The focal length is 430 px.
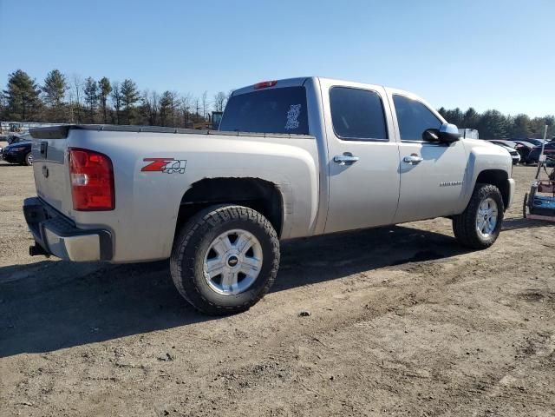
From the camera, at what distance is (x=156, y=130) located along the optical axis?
3.13 metres

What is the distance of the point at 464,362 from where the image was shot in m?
2.93

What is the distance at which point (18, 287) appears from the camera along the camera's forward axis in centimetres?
411

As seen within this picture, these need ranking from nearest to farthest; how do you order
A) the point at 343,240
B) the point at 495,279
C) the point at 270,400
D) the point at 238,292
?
the point at 270,400 → the point at 238,292 → the point at 495,279 → the point at 343,240

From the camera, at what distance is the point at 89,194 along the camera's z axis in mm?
2941

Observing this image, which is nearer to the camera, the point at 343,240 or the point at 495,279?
the point at 495,279

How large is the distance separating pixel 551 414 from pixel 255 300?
2170mm

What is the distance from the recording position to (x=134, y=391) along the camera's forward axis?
8.32 feet

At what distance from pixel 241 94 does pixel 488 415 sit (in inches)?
159

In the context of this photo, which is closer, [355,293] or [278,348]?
[278,348]

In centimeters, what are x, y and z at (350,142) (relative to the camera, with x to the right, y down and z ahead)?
(71, -64, 422)

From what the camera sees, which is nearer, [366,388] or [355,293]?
[366,388]

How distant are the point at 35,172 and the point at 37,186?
132mm

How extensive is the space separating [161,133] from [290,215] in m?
1.33

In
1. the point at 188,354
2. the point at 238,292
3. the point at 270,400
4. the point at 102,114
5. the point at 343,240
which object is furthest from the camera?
the point at 102,114

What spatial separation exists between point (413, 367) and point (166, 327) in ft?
6.01

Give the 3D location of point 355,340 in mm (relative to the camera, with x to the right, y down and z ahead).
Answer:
(584, 977, 3221)

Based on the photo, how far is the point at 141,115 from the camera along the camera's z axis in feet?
158

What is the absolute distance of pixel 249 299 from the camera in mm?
3633

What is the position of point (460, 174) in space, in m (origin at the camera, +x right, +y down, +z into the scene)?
(2.26, -0.42, 5.34)

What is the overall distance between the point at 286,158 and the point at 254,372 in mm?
1763

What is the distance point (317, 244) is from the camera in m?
6.01

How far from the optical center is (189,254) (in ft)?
10.8
